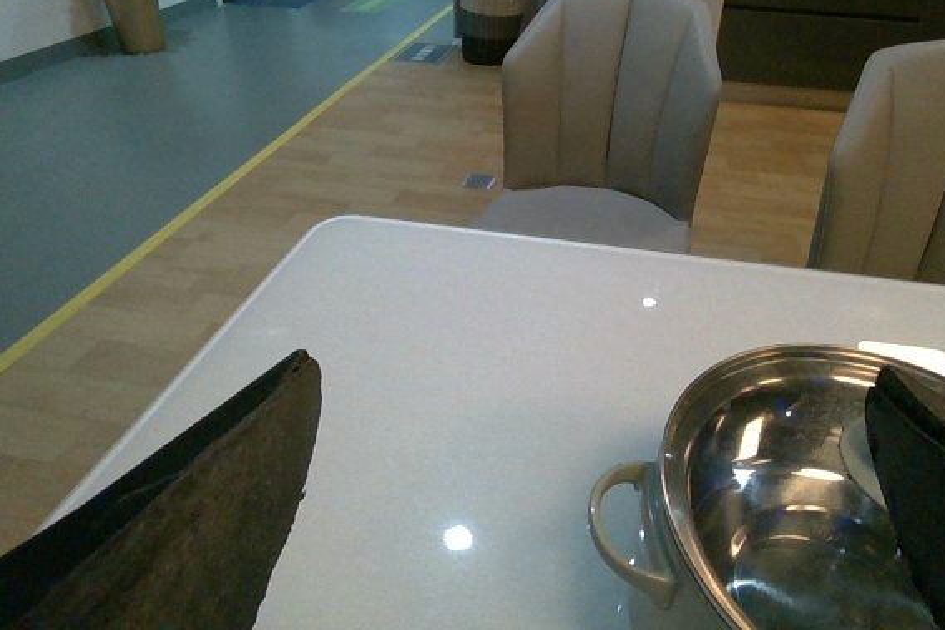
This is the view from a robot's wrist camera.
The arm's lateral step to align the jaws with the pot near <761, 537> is 0.139 m right.
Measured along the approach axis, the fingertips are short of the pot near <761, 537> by 0.192 m.
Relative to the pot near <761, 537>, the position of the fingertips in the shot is higher.
